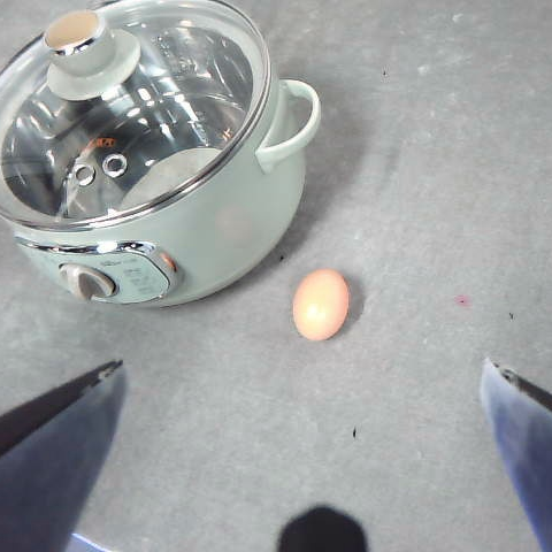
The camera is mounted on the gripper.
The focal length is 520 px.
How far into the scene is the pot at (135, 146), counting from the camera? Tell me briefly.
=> The estimated depth of the pot at (135, 146) from the camera is 19.1 inches.
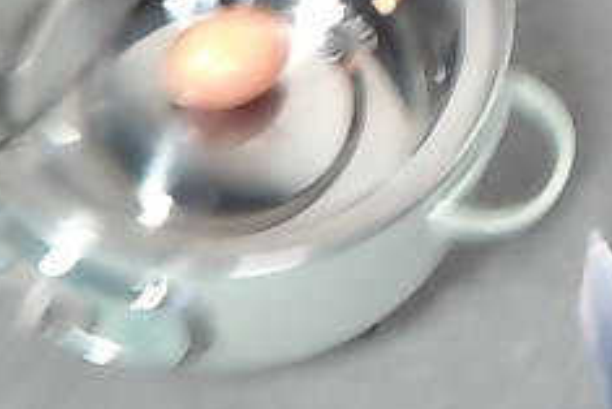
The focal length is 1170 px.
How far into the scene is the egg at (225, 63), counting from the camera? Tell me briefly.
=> The estimated depth of the egg at (225, 63) from the camera is 20.5 inches.
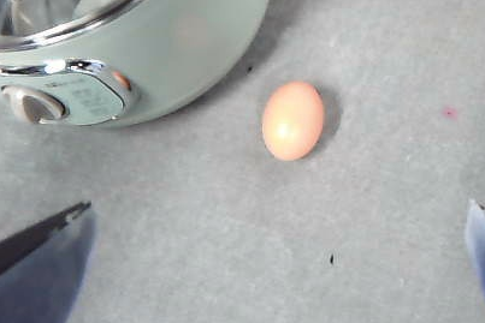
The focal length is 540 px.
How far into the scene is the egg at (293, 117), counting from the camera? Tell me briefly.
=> The estimated depth of the egg at (293, 117) from the camera is 14.6 inches.
